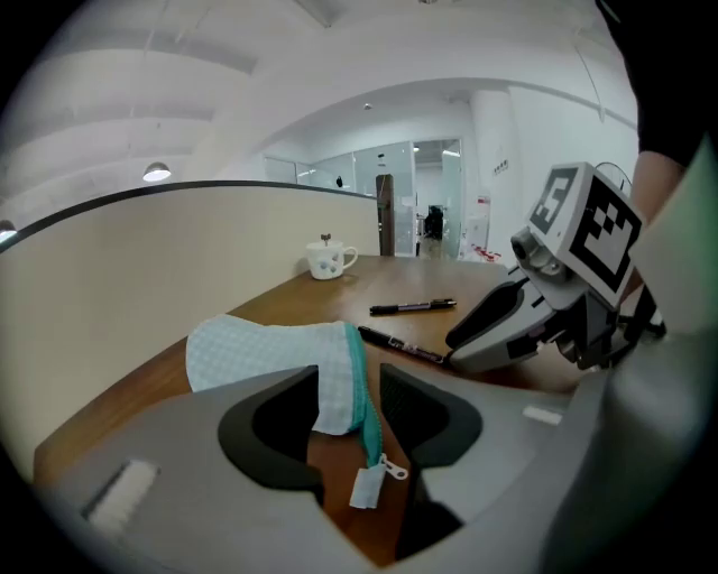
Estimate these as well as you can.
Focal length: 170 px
quick check: the spot at 426,174 or the spot at 208,312 closer to cam?
Answer:
the spot at 208,312
Depth estimate for the spot at 396,315, please. A rough figure will do.
Answer:
0.3 meters
What is the true 3D distance from the spot at 208,312 to the spot at 404,174? A rough figure will do.
Answer:
3.9 meters
Which is nearer in depth, the spot at 422,155 or the spot at 392,314?
Answer:
the spot at 392,314
Estimate depth: the spot at 404,174. A rough figure will do.
Answer:
3.1 meters
How far into the scene is the spot at 323,128, counting from the camera? A rough figure will do.
Answer:
3.1 meters
I'd like to know the distance between the spot at 422,155 and the spot at 396,315. A rough figure will do.
Answer:
4.3 meters
